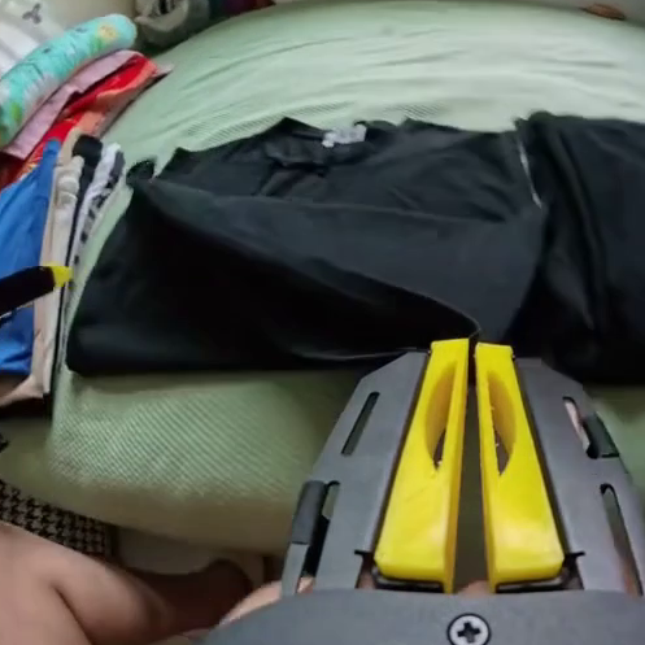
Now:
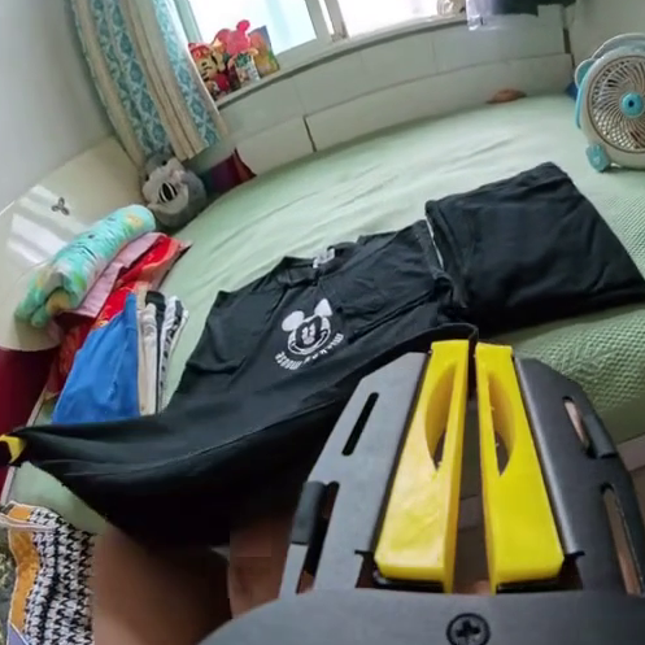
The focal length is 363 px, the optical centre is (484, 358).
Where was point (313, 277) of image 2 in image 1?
[321, 161]
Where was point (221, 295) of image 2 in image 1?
[179, 153]
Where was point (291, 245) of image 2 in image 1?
[297, 101]
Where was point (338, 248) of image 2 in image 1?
[371, 127]
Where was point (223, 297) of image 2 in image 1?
[181, 158]
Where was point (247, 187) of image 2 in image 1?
[261, 14]
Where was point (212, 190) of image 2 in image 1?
[218, 10]
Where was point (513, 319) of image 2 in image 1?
out of view
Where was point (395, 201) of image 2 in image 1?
[461, 85]
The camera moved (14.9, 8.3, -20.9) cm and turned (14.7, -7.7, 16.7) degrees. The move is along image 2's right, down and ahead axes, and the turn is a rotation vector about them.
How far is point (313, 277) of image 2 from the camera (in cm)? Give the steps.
Same point in image 1: (321, 161)
Lens distortion: too large to triangulate
Depth ≈ 67.7 cm
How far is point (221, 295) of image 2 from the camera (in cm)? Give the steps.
Same point in image 1: (179, 153)
Lens distortion: too large to triangulate
Depth ≈ 70.0 cm
